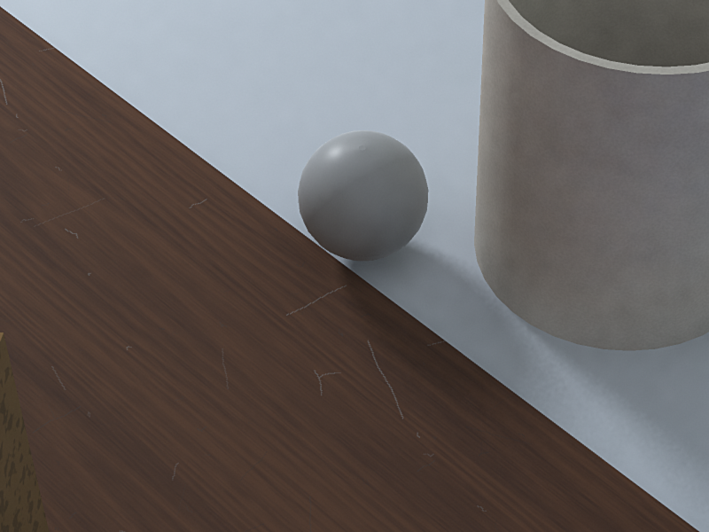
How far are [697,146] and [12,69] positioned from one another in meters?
0.259

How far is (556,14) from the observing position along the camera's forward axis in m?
0.566

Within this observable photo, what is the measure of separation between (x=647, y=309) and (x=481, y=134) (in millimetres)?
70

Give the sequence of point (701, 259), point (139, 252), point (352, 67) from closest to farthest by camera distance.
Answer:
1. point (701, 259)
2. point (139, 252)
3. point (352, 67)

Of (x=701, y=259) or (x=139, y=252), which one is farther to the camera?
(x=139, y=252)

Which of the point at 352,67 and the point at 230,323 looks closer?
the point at 230,323

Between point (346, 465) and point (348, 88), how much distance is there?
16.2 centimetres

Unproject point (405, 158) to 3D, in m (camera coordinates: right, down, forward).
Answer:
(0.015, -0.032, 0.560)

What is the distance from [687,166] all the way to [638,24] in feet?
0.286

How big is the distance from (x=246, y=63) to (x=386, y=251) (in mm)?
117

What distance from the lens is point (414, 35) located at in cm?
65.8

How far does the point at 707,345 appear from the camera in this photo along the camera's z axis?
55.6cm

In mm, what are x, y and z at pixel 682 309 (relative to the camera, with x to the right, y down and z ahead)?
(96, 13, 545)

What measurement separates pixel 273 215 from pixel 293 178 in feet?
0.064

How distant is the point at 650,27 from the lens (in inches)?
22.63

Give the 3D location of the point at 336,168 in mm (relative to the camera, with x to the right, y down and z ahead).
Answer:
(-5, -29, 555)

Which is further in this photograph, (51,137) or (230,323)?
(51,137)

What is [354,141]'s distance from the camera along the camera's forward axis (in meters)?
0.560

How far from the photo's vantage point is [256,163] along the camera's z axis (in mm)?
614

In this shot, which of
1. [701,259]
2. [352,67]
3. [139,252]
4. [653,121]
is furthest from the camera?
[352,67]

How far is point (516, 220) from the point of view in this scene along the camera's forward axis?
53.9 centimetres

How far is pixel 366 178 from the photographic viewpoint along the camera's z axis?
552mm

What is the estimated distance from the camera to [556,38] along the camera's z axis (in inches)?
22.57
